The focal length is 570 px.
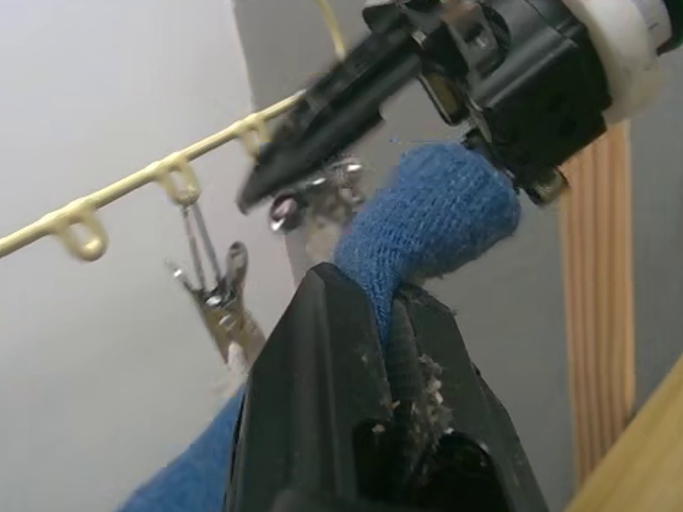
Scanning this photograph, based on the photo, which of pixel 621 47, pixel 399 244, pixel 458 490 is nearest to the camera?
pixel 458 490

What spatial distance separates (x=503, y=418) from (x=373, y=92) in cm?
12.8

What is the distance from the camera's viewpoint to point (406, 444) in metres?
0.065

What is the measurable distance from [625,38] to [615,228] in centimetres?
29.1

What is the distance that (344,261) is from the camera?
94 mm

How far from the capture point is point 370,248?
0.093 metres

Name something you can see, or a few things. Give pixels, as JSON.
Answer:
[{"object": "clip", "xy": [309, 208]}]

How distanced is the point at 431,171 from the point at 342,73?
0.284 feet

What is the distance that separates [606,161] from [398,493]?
388mm

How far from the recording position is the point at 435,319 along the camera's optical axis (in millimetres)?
82

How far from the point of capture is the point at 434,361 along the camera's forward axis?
0.072 metres

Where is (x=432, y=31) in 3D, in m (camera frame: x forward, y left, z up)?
(0.172, -0.027, 0.067)

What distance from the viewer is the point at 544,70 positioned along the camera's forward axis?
0.158 m

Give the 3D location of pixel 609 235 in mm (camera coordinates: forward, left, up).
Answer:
(423, -193, 15)

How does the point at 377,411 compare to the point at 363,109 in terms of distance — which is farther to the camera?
the point at 363,109

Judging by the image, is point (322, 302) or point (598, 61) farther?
point (598, 61)

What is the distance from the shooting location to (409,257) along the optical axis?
0.095 metres

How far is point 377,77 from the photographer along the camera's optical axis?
6.96 inches
